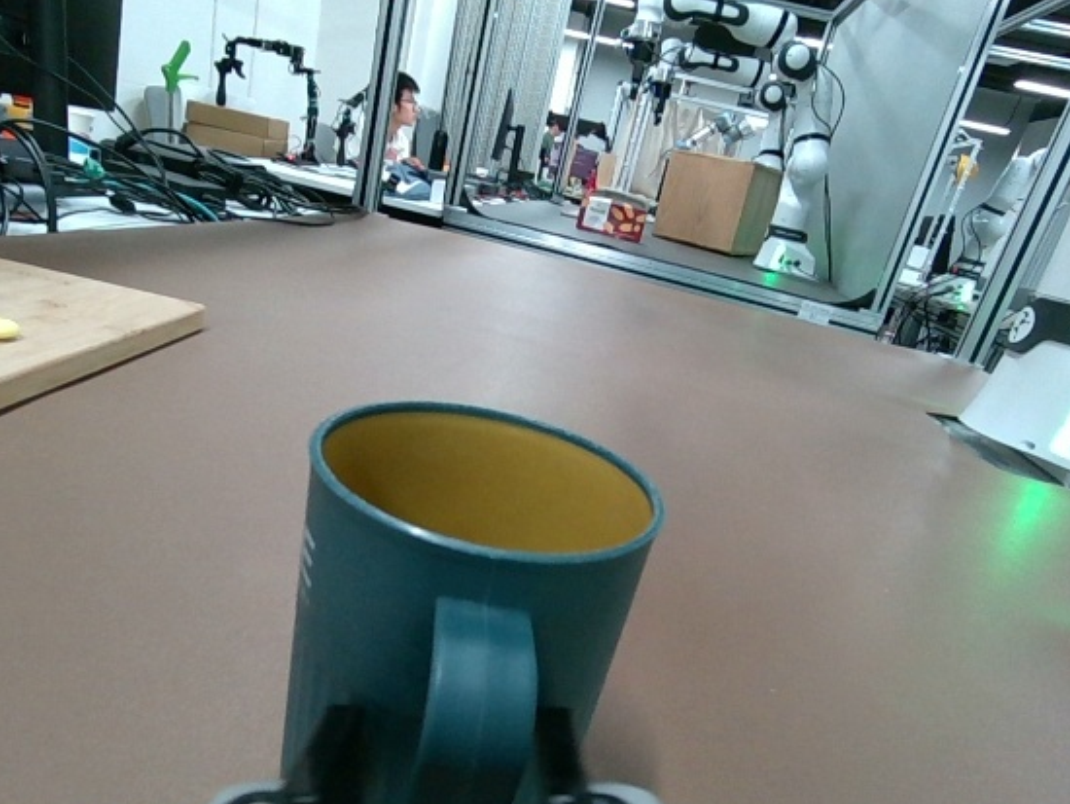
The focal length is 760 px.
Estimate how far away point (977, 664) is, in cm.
33.3
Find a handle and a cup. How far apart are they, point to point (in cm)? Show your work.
Handle: pixel (475, 748), depth ≈ 11.8 cm
Cup: pixel (436, 511), depth ≈ 20.3 cm
Gap across the image ≈ 3.4 cm
Depth gap = 20.3 - 11.8 = 8.5 cm
Straight-line distance = √(gap across the image² + depth gap²) = √(3.4² + 8.5²) = 9.2 cm
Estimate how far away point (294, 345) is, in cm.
56.7
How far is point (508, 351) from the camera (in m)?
0.692
